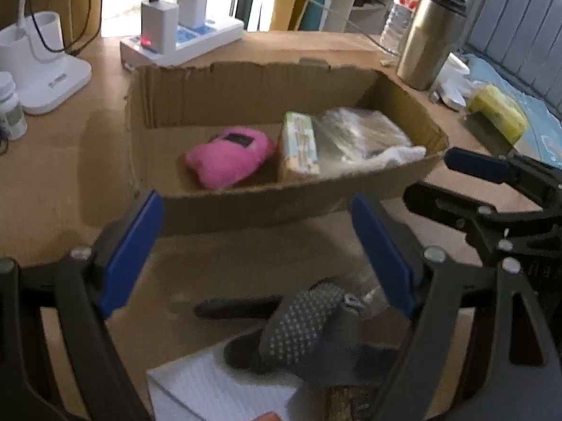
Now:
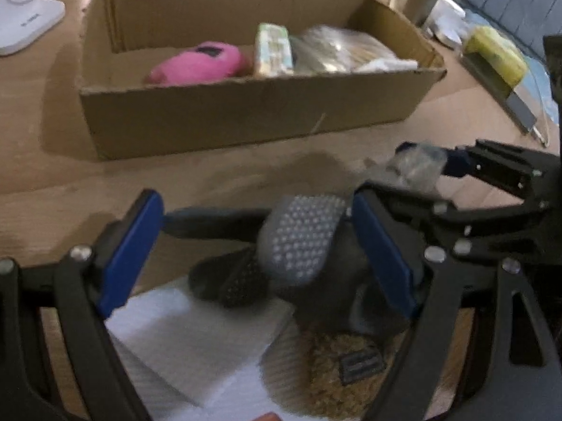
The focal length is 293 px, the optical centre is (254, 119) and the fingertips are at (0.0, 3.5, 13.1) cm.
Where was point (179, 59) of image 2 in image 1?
[214, 147]
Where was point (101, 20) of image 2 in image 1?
[138, 103]
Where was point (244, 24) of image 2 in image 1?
[270, 107]
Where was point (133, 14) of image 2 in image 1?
[166, 95]
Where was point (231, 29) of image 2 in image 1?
[257, 110]
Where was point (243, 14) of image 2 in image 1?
[269, 98]
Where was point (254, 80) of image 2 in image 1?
[289, 186]
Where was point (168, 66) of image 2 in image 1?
[204, 155]
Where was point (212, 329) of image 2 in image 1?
[243, 387]
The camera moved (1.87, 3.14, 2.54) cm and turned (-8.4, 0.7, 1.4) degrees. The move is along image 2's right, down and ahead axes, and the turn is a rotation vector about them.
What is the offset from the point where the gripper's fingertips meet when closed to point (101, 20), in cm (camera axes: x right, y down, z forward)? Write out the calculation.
Same point in image 1: (138, 103)
Lens distortion: too large to triangulate
Depth ≈ 18.7 cm
Right of the camera ≈ -11.4 cm
Down from the camera ≈ -7.3 cm
Offset = (right, down, depth) − fingertips = (-11.4, -7.3, 18.7) − (0.0, 3.5, 13.1) = (-11.4, -10.8, 5.6) cm
Is that point where the fingertips would close? no
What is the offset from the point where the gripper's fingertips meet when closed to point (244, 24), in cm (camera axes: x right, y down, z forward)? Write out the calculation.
Same point in image 1: (270, 107)
Lens distortion: too large to triangulate
Depth ≈ 25.7 cm
Right of the camera ≈ -0.9 cm
Down from the camera ≈ -8.6 cm
Offset = (right, down, depth) − fingertips = (-0.9, -8.6, 25.7) − (0.0, 3.5, 13.1) = (-0.9, -12.1, 12.6) cm
Is that point where the fingertips would close? no
